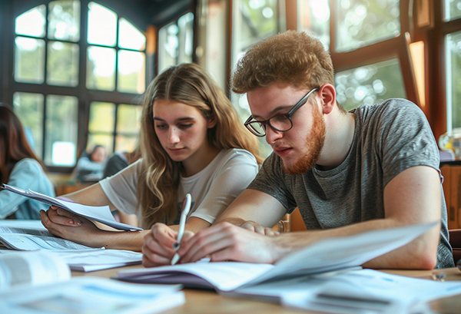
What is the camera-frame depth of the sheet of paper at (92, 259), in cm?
87.4
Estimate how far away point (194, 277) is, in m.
0.626
